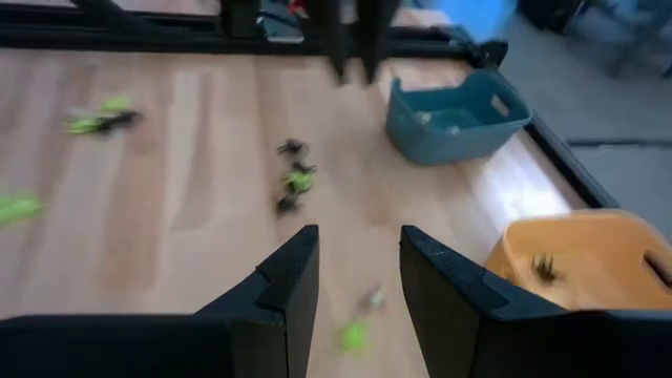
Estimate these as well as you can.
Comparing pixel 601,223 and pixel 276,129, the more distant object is pixel 276,129.
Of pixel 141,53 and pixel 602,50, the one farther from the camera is pixel 602,50.
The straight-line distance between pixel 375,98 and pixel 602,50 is 341.2cm.
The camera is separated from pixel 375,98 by 45.8cm.
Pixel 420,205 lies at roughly 35.0cm from the camera.
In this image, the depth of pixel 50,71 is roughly 39.1cm.
